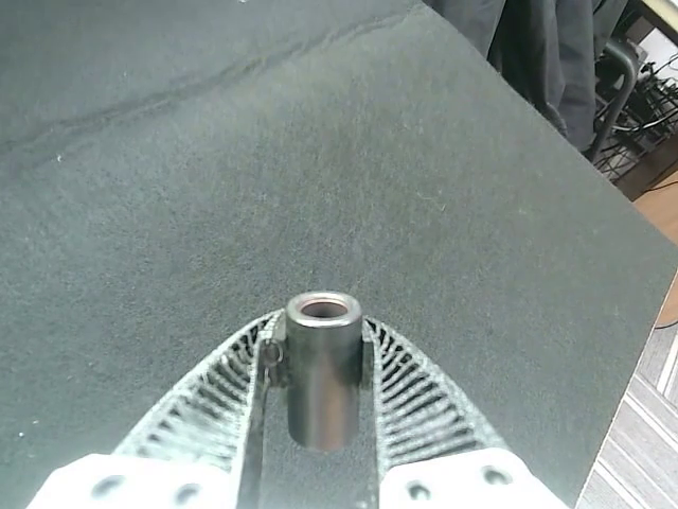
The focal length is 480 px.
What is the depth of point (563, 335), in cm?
29.4
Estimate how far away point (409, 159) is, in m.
0.325
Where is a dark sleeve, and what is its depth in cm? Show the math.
Pixel: (323, 371)
Endpoints: (311, 448), (316, 291)
Size in the image = sqrt((316 - 311)^2 + (448 - 291)^2) = 157 px
Physical size: about 4.0 cm
Depth = focal length * physical size / size in the image = 480 * 4.0 / 157 = 12.2 cm
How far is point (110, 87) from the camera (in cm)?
26.8
